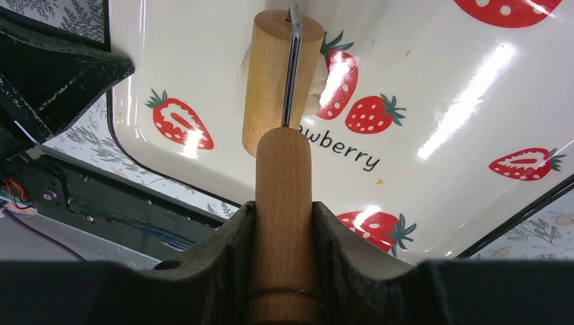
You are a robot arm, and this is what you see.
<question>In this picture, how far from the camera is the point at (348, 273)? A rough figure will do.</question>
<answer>about 3 inches</answer>
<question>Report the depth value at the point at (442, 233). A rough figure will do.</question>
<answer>about 11 inches</answer>
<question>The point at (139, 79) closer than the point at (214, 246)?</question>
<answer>no</answer>
